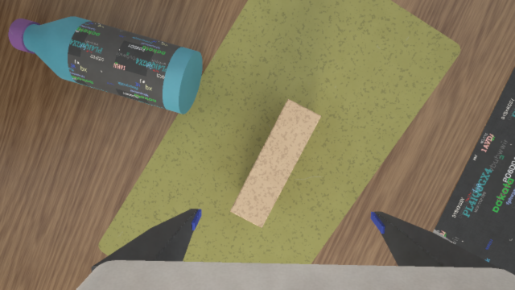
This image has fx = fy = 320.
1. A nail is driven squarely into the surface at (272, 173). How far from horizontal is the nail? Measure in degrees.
90
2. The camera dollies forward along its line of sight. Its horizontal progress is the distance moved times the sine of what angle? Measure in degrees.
6
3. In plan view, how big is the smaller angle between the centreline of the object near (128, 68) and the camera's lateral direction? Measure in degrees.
16
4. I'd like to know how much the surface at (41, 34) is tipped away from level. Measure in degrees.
29
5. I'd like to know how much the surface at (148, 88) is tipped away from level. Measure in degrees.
30
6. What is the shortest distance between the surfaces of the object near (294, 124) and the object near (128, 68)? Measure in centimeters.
8.3
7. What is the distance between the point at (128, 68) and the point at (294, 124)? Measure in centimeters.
15.1
